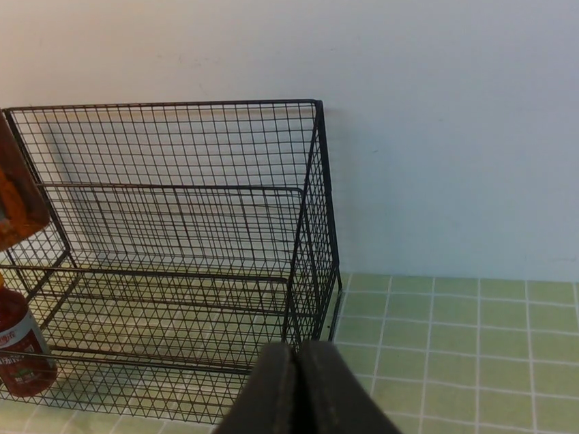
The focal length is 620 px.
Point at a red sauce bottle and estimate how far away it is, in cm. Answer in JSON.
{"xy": [1, 319], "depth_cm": 57.1}
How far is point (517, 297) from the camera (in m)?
0.661
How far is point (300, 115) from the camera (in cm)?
62.9
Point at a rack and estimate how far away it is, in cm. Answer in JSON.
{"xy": [177, 271], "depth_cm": 80.9}
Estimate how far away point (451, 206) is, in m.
0.650
